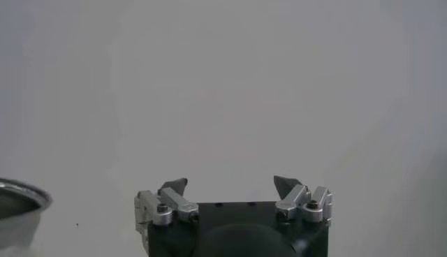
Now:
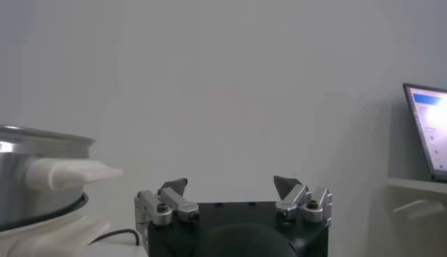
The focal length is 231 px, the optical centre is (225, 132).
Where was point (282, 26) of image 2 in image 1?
[320, 54]
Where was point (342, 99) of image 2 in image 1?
[398, 147]
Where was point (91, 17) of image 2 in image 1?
[105, 40]
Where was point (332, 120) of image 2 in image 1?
[384, 174]
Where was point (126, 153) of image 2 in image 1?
[122, 197]
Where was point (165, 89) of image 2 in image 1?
[175, 123]
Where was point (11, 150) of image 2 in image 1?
out of view
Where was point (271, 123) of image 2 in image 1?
[302, 172]
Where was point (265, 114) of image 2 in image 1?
[294, 161]
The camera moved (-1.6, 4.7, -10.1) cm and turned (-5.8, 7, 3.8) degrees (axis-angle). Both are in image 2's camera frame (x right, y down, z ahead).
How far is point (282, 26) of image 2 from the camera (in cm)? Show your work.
In image 1: (320, 54)
Lens distortion: small
Without the rotation = (320, 54) rotated by (5.8, -7, -3.8) degrees = (286, 25)
Disparity in x = 286 - 282 = 4 px, too small to triangulate
Depth by eye ~ 59.3 cm
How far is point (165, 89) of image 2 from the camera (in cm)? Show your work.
In image 1: (175, 123)
Lens distortion: small
Without the rotation = (175, 123) rotated by (5.8, -7, -3.8) degrees = (143, 103)
Disparity in x = 143 - 165 = -22 px
Pixels from centre = 143 - 225 = -82 px
Depth = (focal length * move right - pixels from centre * move ahead) / disparity = (231 * (-1.6) - (-82) * (-10.1)) / (-22) = (-369.6 - 828.2) / (-22) = -1197.8 / (-22) = 54.4 cm
